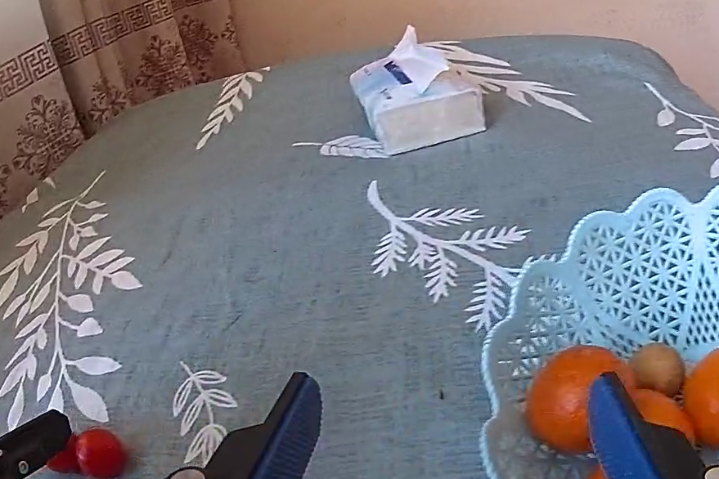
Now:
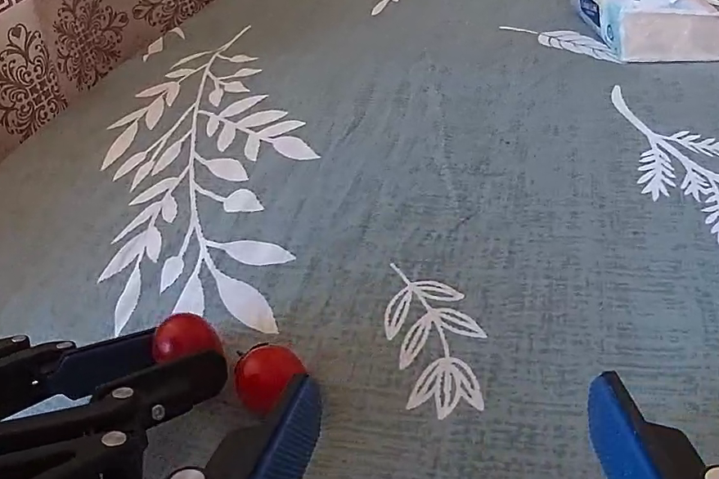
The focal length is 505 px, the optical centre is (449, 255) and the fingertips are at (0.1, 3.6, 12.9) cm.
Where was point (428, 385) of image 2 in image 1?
[198, 445]
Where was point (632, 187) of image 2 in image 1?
[366, 270]
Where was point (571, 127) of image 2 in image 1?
[328, 227]
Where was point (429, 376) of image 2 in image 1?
[199, 438]
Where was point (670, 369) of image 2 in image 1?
[373, 412]
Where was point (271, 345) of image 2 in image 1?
[96, 426]
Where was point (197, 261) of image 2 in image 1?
[59, 376]
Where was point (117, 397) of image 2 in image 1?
out of view
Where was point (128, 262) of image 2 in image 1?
[15, 383]
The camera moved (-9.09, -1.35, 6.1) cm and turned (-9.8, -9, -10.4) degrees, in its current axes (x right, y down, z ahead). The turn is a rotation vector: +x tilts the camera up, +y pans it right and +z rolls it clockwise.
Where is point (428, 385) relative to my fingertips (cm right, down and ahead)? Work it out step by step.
Match in image 1: (198, 445)
Lens distortion: too large to triangulate
Estimated depth ≈ 17.9 cm
Right of the camera = (x − centre x) × depth / focal length = (428 − 449) × 17.9 / 505 = -0.7 cm
Down from the camera = (y − centre y) × depth / focal length = (385 − 255) × 17.9 / 505 = 4.6 cm
From the fingertips = (right, down, depth) − fingertips = (-0.7, 4.6, 17.9) − (0.1, 3.6, 12.9) = (-0.8, 1.0, 5.0) cm
Between the fingers? no
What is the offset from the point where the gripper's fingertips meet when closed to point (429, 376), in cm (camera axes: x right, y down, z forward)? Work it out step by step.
Match in image 1: (199, 438)
Lens distortion: too large to triangulate
Estimated depth ≈ 18.1 cm
Right of the camera = (x − centre x) × depth / focal length = (429 − 449) × 18.1 / 505 = -0.7 cm
Down from the camera = (y − centre y) × depth / focal length = (376 − 255) × 18.1 / 505 = 4.3 cm
From the fingertips = (right, down, depth) − fingertips = (-0.7, 4.3, 18.1) − (0.1, 3.6, 12.9) = (-0.8, 0.7, 5.2) cm
Between the fingers? no
